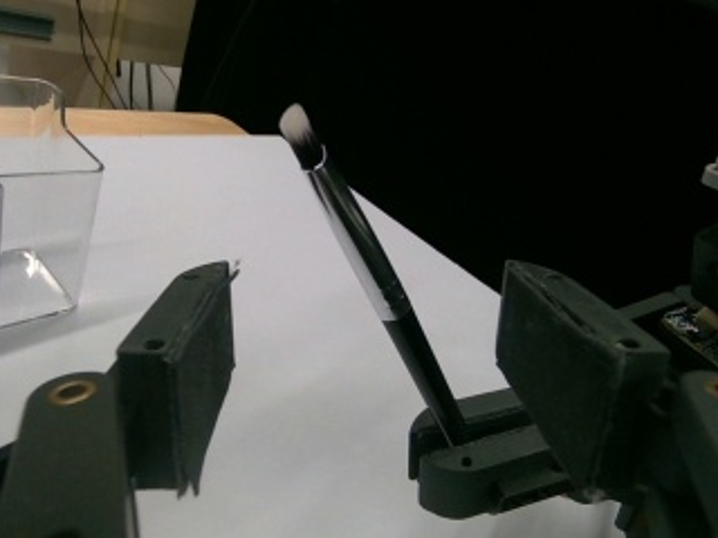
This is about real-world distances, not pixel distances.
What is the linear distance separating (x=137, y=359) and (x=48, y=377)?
7.21 inches

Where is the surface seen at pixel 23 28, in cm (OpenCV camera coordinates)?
(-88.9, -64.0, 120.8)

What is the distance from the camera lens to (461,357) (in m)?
0.37

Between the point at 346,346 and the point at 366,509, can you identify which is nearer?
the point at 366,509

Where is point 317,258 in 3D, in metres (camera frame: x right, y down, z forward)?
(-0.035, -0.008, 0.402)

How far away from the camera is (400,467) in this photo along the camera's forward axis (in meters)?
0.26

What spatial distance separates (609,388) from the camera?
0.07 metres

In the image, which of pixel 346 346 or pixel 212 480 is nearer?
pixel 212 480

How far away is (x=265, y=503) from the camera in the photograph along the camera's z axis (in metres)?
0.21

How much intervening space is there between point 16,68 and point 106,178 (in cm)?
186.5

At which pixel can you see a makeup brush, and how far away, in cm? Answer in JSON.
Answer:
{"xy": [369, 258], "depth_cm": 9.6}

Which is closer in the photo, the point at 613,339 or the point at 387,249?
the point at 613,339

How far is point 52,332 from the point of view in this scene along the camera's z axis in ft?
0.76

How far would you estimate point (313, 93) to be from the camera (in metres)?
1.35

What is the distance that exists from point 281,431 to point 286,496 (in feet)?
0.12

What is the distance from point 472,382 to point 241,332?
0.17 m

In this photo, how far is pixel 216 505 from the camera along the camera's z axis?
200 millimetres

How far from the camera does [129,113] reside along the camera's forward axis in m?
0.52
